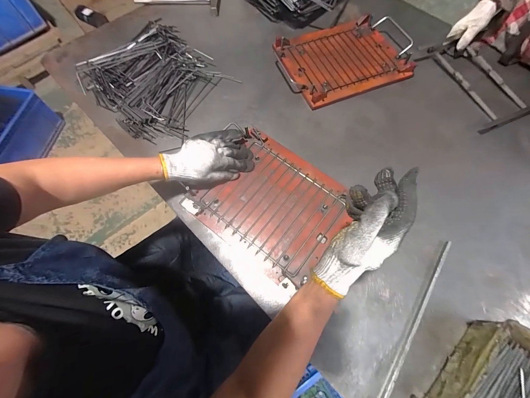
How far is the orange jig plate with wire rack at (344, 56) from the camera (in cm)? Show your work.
Edge pixels: (284, 76), (409, 35)
True size ≈ 35.7 cm
Apparent size = sqrt((409 - 284)^2 + (76 - 35)^2) = 132 px
Focal length ≈ 240 px
Distance from the camera = focal length * true size / apparent size = 240 * 35.7 / 132 = 64.9 cm
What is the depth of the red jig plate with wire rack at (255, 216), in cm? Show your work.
Edge pixels: (186, 187), (304, 281)
True size ≈ 31.4 cm
Apparent size = sqrt((304 - 186)^2 + (281 - 187)^2) = 151 px
Distance from the camera = focal length * true size / apparent size = 240 * 31.4 / 151 = 49.9 cm
